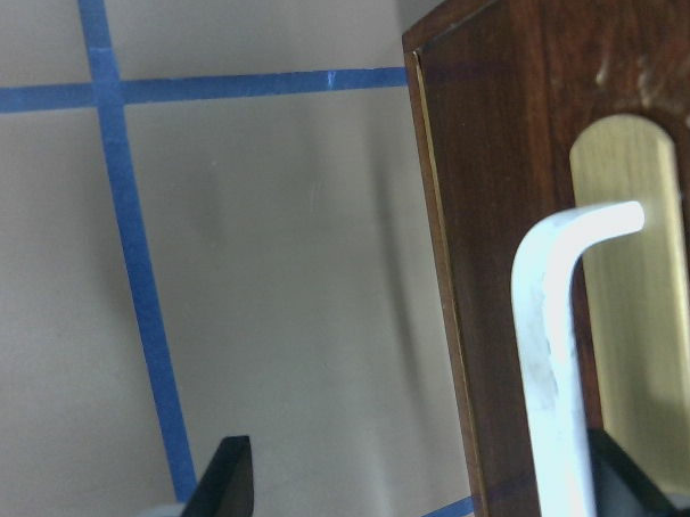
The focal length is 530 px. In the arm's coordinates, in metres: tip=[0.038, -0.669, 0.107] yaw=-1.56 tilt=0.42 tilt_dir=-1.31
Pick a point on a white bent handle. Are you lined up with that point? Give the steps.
White bent handle: at (550, 251)
Where the gripper would land: (306, 371)
Offset right in the picture: about 0.025 m
Offset up in the picture: about 0.059 m
Picture right, in the arm's axes = (cos(yaw), sin(yaw)) = (cos(-1.56), sin(-1.56)) = (0.011, -1.000)
Picture up, in the arm's axes = (-sin(yaw), cos(yaw)) = (1.000, 0.011)
Move = offset right * picture right + offset up * picture up = 0.025 * (0.011, -1.000) + 0.059 * (1.000, 0.011) = (0.059, -0.024) m
Goal = tip + move = (0.038, -0.669) + (0.059, -0.024) = (0.097, -0.693) m
Length of the move = sqrt(0.059^2 + (-0.024)^2) = 0.064 m
Lined up (within 0.02 m)? 0.064 >= 0.02, so no
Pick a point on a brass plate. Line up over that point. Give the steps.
Brass plate: at (623, 156)
Where the gripper would land: (306, 371)
Offset right in the picture: about 0.055 m
Offset up in the picture: about 0.085 m
Picture right, in the arm's axes = (cos(yaw), sin(yaw)) = (cos(-1.56), sin(-1.56)) = (0.011, -1.000)
Picture up, in the arm's axes = (-sin(yaw), cos(yaw)) = (1.000, 0.011)
Move = offset right * picture right + offset up * picture up = 0.055 * (0.011, -1.000) + 0.085 * (1.000, 0.011) = (0.086, -0.054) m
Goal = tip + move = (0.038, -0.669) + (0.086, -0.054) = (0.124, -0.723) m
Length of the move = sqrt(0.086^2 + (-0.054)^2) = 0.102 m
Lined up already (within 0.02 m)? 0.102 >= 0.02, so no
